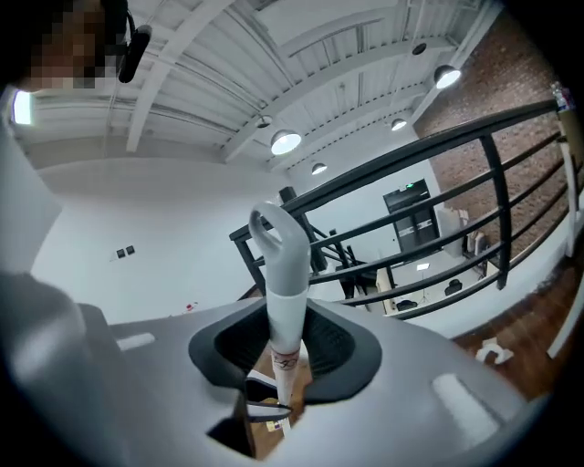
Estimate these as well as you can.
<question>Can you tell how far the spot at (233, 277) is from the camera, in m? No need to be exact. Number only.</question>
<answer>2.17</answer>
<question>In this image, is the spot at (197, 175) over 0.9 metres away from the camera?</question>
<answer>Yes</answer>
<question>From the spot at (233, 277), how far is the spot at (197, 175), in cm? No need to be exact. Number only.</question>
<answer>191</answer>
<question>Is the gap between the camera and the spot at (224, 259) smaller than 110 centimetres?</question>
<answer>No</answer>
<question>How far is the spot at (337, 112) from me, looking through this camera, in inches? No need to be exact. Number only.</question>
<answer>116</answer>
